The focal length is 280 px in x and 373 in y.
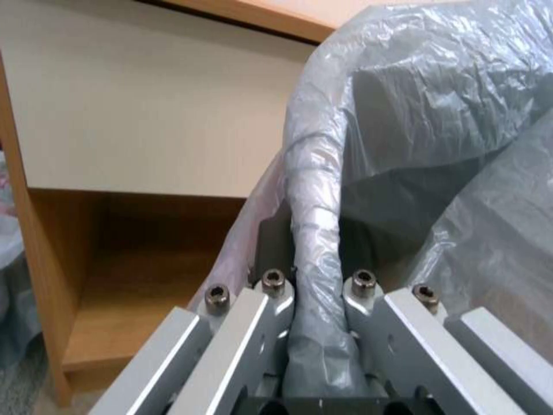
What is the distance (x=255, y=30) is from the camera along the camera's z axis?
275mm

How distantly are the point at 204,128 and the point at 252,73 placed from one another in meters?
0.07

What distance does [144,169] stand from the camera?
0.30 m

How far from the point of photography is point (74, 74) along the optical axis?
0.25 meters

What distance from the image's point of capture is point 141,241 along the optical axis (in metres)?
0.57

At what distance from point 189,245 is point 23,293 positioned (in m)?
0.27

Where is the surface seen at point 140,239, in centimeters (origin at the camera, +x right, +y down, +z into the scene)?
(-28.0, 5.2, 57.8)

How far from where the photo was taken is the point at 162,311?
468 millimetres

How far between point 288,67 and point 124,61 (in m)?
0.16

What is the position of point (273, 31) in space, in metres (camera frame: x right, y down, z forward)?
(-0.003, -0.130, 0.279)

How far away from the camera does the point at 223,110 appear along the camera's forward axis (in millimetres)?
300

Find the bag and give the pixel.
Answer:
(315, 242)

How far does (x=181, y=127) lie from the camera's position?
29.4cm

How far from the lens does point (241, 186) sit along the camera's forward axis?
13.54 inches

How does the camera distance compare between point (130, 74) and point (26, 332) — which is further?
point (26, 332)

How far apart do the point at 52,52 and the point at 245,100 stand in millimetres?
172

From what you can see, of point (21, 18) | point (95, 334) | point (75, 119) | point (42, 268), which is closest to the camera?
point (21, 18)
